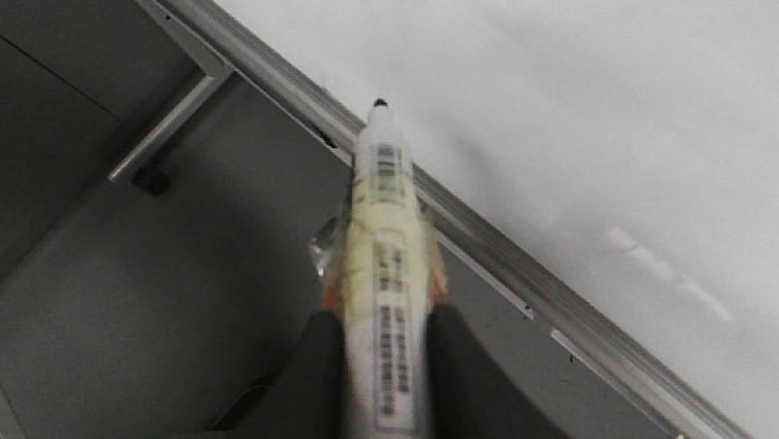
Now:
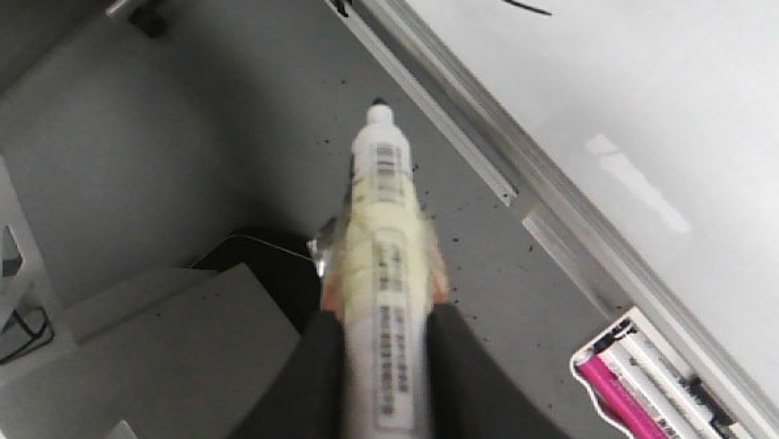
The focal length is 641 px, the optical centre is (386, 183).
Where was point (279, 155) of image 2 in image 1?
[291, 296]
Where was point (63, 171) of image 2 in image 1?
[74, 344]
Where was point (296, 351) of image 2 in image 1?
on the gripper
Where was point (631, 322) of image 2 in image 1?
out of view
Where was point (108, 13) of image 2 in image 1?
[110, 178]
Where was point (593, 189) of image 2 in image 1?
[603, 297]
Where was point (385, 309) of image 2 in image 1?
moved
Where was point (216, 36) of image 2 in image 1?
[217, 185]
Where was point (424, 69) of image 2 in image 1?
hidden
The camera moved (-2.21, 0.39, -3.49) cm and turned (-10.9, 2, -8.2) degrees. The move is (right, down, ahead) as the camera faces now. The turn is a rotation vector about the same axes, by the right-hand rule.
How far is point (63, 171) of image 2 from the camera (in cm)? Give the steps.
Same point in image 1: (74, 344)
Lens distortion: small
Corrected for the turn = (74, 344) rotated by (10.9, -2, 8.2) degrees = (42, 174)
Shift in x = 42 - 63 = -21 px
Pixels from centre = 42 - 386 = -344 px
Depth = (focal length * move right - pixels from centre * move ahead) / shift = (641 * (-2.21) - (-344) * (-3.49)) / (-21) = (-1416.61 - 1200.56) / (-21) = -2617.17 / (-21) = 124.6 cm
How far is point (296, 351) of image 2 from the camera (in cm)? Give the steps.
Same point in image 1: it moves with the camera, so can't triangulate
Depth by eye ≈ 9.6 cm
